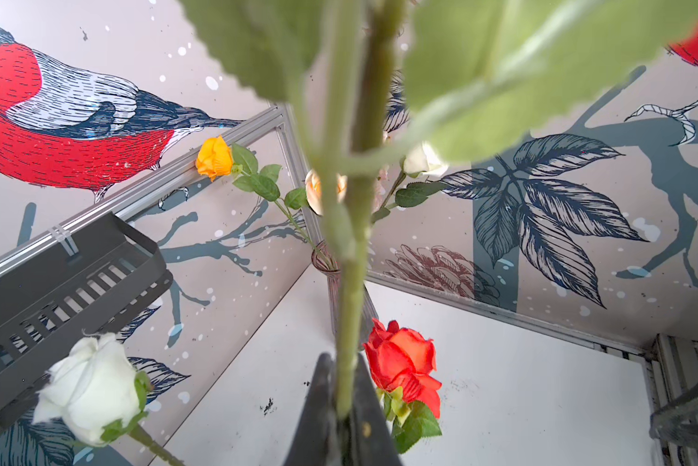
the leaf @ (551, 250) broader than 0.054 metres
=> yes
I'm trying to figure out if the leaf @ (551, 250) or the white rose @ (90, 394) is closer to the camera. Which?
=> The white rose is the nearer one.
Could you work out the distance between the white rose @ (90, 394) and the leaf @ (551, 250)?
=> 65.6 centimetres or so.
